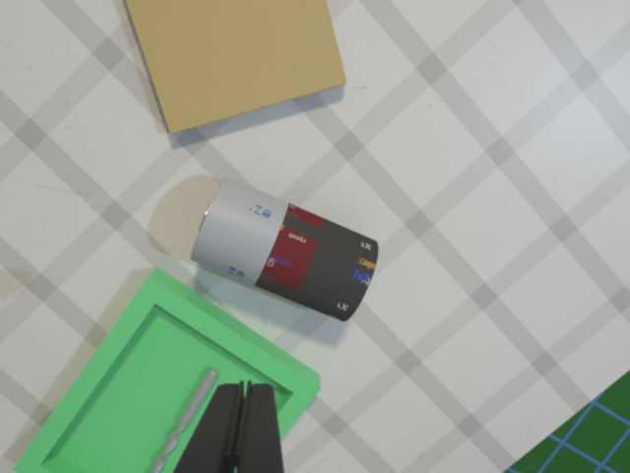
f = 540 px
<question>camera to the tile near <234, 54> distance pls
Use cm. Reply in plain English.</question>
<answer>The tile near <234, 54> sits about 19.1 cm away.</answer>
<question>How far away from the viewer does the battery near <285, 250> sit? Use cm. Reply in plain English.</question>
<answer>The camera is 18.3 cm from the battery near <285, 250>.</answer>
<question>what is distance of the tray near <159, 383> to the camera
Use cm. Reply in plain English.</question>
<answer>It's roughly 22.2 cm from the lens.</answer>
